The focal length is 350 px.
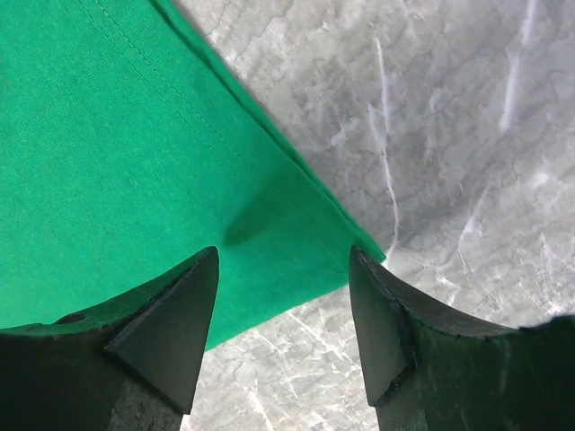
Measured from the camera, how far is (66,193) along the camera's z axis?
156 mm

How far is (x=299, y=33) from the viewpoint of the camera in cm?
12.1

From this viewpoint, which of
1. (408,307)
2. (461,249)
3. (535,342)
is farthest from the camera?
(461,249)

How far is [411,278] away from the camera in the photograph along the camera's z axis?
161 millimetres

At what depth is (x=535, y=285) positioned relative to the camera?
0.157m

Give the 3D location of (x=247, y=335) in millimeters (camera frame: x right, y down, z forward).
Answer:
(-25, 64, 185)

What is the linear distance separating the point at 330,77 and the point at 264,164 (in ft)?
0.136

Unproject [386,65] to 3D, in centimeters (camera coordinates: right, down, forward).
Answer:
(3.2, -5.2, 12.3)

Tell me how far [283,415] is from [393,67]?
0.650 feet

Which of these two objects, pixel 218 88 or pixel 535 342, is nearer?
pixel 535 342

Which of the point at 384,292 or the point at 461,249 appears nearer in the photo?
the point at 384,292

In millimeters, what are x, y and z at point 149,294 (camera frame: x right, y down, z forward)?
(-39, 22, 95)

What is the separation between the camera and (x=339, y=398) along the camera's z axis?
0.659ft

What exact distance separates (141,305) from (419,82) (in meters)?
0.114

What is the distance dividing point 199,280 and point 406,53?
0.106 metres

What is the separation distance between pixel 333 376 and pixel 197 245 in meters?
0.105

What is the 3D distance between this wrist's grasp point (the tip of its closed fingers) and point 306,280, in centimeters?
2.4

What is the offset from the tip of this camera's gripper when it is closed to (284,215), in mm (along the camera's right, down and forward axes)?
(1, -18, 3)

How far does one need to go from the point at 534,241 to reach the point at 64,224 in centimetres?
20.9

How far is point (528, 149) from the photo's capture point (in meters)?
0.131

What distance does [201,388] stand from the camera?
207mm

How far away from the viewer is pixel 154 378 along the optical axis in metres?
0.084

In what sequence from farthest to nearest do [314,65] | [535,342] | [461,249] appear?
[461,249] → [314,65] → [535,342]

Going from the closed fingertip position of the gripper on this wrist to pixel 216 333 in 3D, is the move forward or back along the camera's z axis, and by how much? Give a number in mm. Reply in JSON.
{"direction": "forward", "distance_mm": 36}

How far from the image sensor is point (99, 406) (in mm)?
65

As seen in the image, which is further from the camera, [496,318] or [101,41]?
[496,318]

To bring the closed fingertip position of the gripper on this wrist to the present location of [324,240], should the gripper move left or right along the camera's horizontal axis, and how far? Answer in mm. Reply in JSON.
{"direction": "right", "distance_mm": 18}
